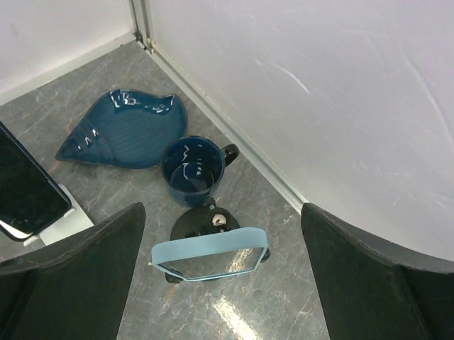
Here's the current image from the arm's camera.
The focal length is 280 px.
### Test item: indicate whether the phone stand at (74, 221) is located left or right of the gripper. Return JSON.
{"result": "left"}

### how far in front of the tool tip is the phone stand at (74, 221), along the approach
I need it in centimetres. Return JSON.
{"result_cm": 12.8}

